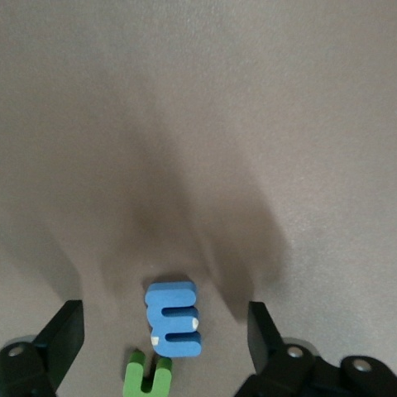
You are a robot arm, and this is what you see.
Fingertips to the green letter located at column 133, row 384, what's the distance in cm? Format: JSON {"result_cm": 3.4}
